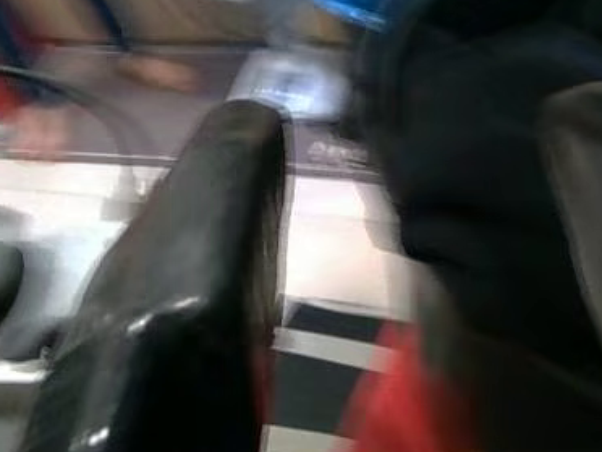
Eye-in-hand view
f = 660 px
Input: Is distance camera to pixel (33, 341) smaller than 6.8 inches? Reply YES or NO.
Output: NO
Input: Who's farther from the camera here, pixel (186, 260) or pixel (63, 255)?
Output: pixel (63, 255)
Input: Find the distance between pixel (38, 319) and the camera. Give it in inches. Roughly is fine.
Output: 14
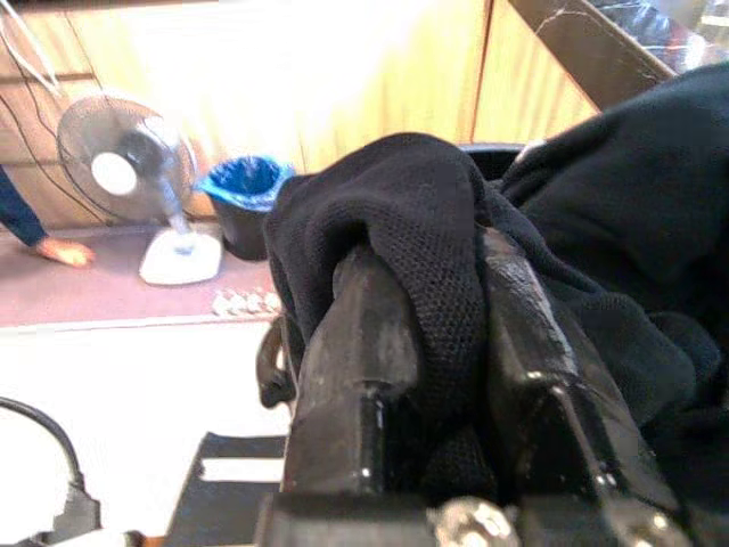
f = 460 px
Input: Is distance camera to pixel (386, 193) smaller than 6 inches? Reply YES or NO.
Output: YES
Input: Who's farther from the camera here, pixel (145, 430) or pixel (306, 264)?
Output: pixel (145, 430)
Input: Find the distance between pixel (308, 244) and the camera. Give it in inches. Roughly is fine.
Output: 4
